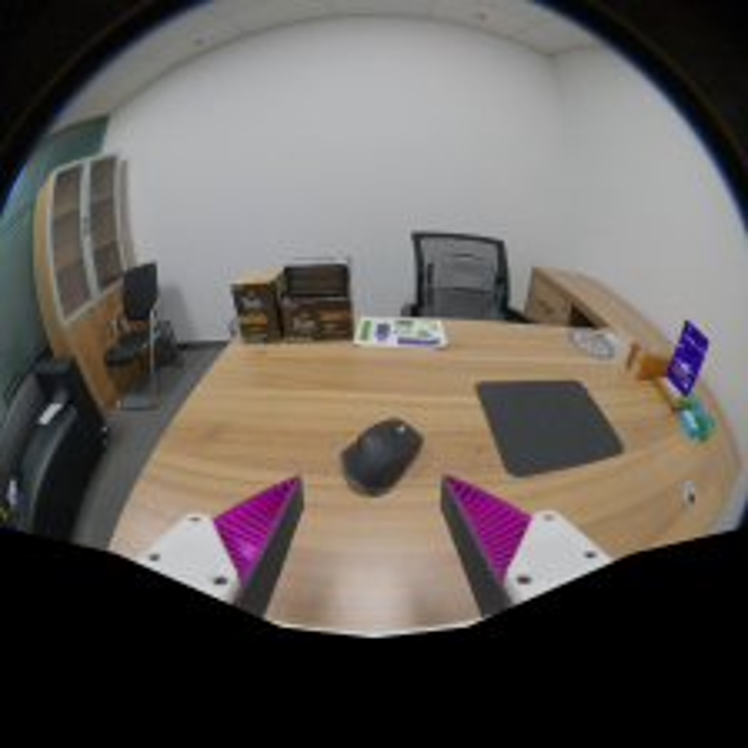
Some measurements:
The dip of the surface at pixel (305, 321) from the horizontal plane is 89 deg.
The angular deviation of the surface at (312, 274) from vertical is 4 deg.
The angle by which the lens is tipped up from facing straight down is 54 deg.
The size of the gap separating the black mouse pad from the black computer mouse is 11.4 centimeters.
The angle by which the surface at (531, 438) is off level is 1 deg.
